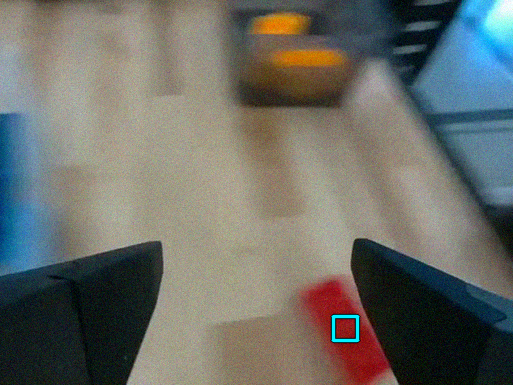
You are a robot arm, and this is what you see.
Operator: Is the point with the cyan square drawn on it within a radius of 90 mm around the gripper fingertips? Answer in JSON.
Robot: {"value": false}
